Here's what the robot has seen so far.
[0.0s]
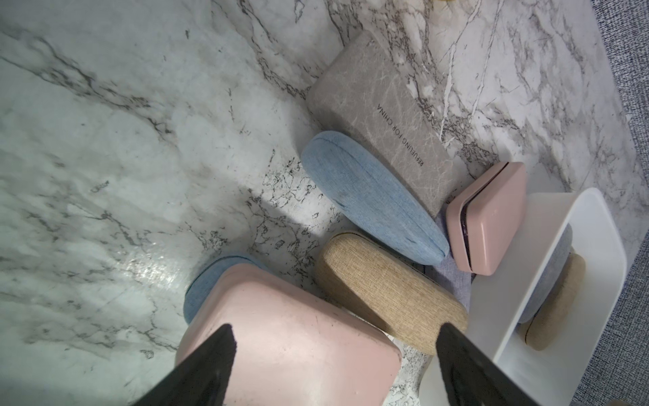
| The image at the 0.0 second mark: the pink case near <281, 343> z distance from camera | 141 mm |
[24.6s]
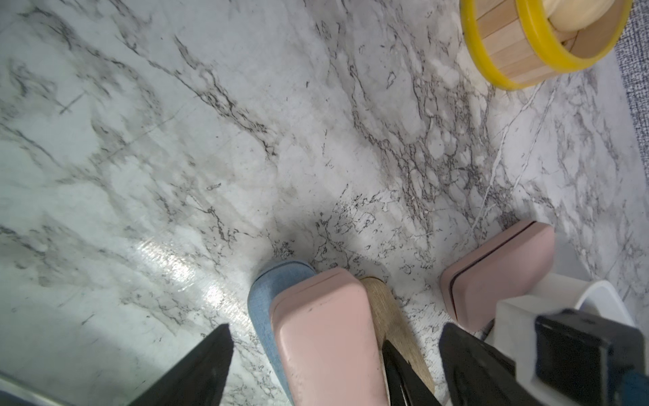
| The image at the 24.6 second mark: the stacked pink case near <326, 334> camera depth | 153 mm |
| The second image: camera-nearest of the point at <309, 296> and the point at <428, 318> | the point at <309, 296> |
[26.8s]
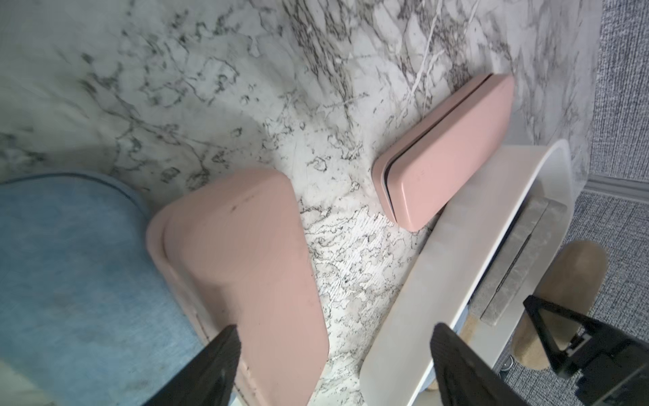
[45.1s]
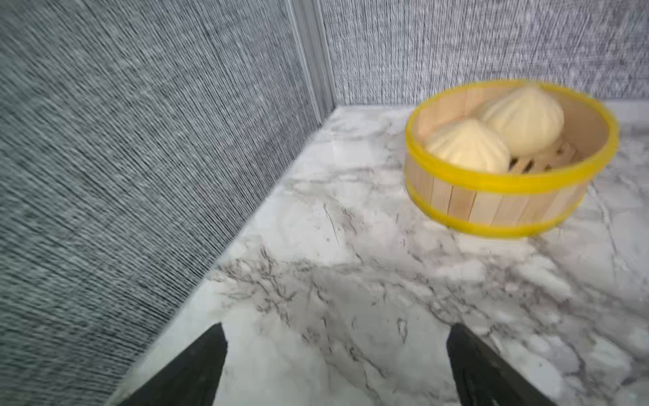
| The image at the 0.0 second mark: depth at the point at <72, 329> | 153 mm |
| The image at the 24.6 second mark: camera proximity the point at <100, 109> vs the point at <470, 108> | the point at <100, 109> |
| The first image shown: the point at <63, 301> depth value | 149 mm |
